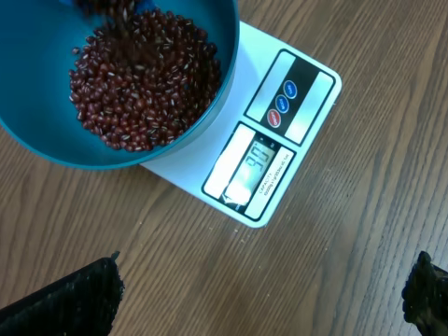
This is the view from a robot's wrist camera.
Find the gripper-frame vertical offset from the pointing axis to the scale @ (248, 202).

For the arm to point straight at the scale @ (248, 202), its up/down shift in the tool frame is 6.5cm down.

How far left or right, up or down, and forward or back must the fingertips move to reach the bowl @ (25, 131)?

The three-part move needed to put the fingertips on the bowl @ (25, 131) is 15.2cm left, 1.1cm up and 10.8cm forward.

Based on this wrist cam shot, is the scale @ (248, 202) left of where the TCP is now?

Yes

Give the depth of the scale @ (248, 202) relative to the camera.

The scale @ (248, 202) has a depth from the camera of 25.4cm.

